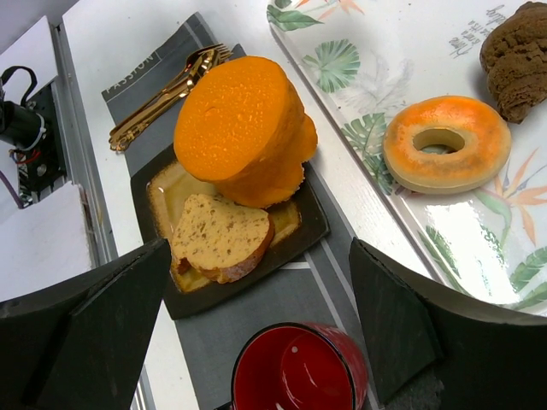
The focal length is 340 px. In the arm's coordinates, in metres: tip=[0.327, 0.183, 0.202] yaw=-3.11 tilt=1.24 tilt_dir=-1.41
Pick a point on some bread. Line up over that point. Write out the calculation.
Bread: at (220, 237)
Spot straight below the gripper: (336, 288)
Offset right in the picture ≈ -0.105 m
Offset up in the picture ≈ 0.049 m
Picture right, in the arm's axes = (cos(yaw), sin(yaw)) = (cos(-3.11), sin(-3.11)) = (-1.000, -0.032)
Picture up, in the arm's axes = (-sin(yaw), cos(yaw)) = (0.032, -1.000)
Move = offset right × picture right + offset up × picture up = -0.105 × (-1.000, -0.032) + 0.049 × (0.032, -1.000) = (0.107, -0.046) m
Goal = tip + move = (0.327, 0.183) + (0.107, -0.046) = (0.434, 0.137) m
Length of the move = √(0.107² + (-0.046)²) = 0.116 m
Already lined up (within 0.02 m)? 0.116 ≥ 0.02, so no
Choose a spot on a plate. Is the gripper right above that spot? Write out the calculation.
Plate: at (183, 305)
Spot straight below the gripper: (336, 288)
Offset right in the picture ≈ -0.159 m
Offset up in the picture ≈ -0.014 m
Picture right, in the arm's axes = (cos(yaw), sin(yaw)) = (cos(-3.11), sin(-3.11)) = (-1.000, -0.032)
Picture up, in the arm's axes = (-sin(yaw), cos(yaw)) = (0.032, -1.000)
Move = offset right × picture right + offset up × picture up = -0.159 × (-1.000, -0.032) + (-0.014) × (0.032, -1.000) = (0.159, 0.019) m
Goal = tip + move = (0.327, 0.183) + (0.159, 0.019) = (0.486, 0.202) m
Length of the move = √(0.159² + 0.019²) = 0.160 m
Lined up (within 0.02 m)? 0.160 ≥ 0.02, so no
